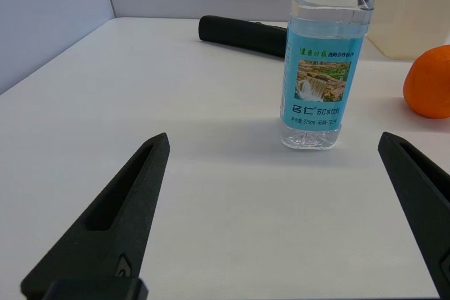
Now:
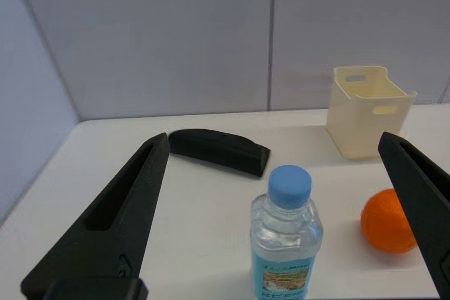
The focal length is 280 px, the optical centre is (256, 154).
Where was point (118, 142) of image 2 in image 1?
[150, 31]
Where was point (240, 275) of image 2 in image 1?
[267, 121]
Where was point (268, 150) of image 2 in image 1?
hidden
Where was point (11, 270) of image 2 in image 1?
[41, 99]
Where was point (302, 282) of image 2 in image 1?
[341, 89]
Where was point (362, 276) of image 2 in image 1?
[402, 134]
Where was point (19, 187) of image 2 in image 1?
[53, 48]
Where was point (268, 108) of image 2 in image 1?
hidden
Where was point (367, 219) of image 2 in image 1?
[412, 77]
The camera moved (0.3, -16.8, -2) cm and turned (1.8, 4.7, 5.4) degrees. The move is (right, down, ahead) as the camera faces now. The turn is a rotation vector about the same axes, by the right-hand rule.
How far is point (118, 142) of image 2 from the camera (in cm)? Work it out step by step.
In image 1: (150, 31)
Lens distortion: small
Corrected for the turn = (150, 31) rotated by (-1.8, -4.7, -5.4) degrees = (113, 49)
Disparity in y = 49 - 142 = -93 px
Pixels from centre = 49 - 154 = -105 px
Depth = (focal length * move down - pixels from centre * move ahead) / disparity = (280 * (-16.8) - (-105) * (-2)) / (-93) = (-4704 - 210) / (-93) = -4914 / (-93) = 52.8 cm
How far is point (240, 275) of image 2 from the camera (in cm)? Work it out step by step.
In image 1: (267, 121)
Lens distortion: small
Corrected for the turn = (267, 121) rotated by (-1.8, -4.7, -5.4) degrees = (241, 130)
Disparity in y = 130 - 275 = -145 px
Pixels from centre = 130 - 154 = -24 px
Depth = (focal length * move down - pixels from centre * move ahead) / disparity = (280 * (-16.8) - (-24) * (-2)) / (-145) = (-4704 - 48) / (-145) = -4752 / (-145) = 32.8 cm
